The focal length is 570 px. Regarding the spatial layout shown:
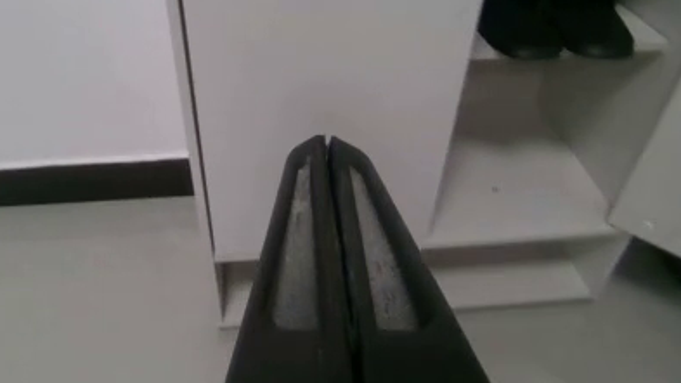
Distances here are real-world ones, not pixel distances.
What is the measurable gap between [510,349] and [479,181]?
22.3 cm

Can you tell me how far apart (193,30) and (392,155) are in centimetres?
23.9

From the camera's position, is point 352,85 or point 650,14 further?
point 650,14

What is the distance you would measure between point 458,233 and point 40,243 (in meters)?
0.605

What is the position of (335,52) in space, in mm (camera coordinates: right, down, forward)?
(-5, -120, 492)

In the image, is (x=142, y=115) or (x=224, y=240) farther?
(x=142, y=115)

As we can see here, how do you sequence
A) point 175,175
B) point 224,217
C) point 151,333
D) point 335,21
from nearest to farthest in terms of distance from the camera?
point 335,21
point 224,217
point 151,333
point 175,175

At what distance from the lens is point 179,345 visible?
725 mm

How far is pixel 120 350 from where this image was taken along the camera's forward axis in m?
0.713

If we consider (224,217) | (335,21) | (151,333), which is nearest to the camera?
(335,21)

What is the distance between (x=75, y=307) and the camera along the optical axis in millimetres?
751

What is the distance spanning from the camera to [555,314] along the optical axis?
81.9 centimetres

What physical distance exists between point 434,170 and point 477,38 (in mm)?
152

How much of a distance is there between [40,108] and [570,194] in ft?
2.427

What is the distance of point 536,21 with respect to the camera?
63.2 cm

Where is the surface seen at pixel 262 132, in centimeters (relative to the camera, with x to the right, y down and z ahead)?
(-7.4, -5.5, 52.9)

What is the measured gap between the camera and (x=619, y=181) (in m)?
0.732

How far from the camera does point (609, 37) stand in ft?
2.010

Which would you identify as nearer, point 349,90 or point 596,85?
point 349,90

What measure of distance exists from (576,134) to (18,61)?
77.3cm

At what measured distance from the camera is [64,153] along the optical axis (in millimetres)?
830

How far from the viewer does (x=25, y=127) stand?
2.596ft

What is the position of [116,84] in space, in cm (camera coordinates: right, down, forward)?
(-31.6, -15.2, 77.3)
